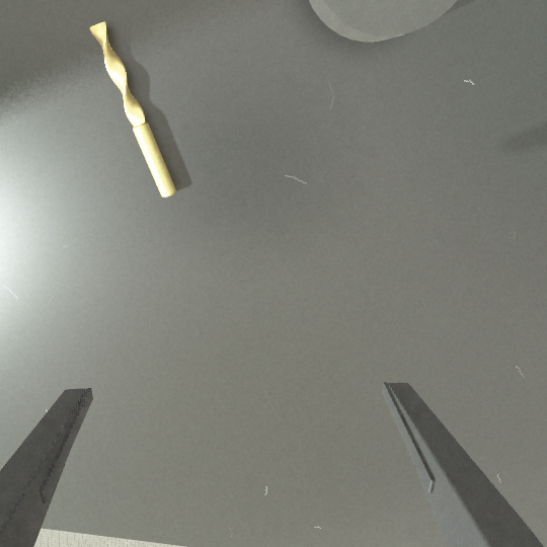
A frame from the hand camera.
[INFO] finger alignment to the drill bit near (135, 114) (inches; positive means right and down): -1.8, -2.9
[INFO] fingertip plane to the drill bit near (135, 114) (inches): 4.1
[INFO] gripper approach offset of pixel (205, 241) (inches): 4.3
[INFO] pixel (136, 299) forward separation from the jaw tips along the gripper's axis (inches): 4.4
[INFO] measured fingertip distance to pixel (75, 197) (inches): 5.6
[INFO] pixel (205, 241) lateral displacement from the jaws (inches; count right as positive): -0.7
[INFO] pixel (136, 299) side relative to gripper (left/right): left
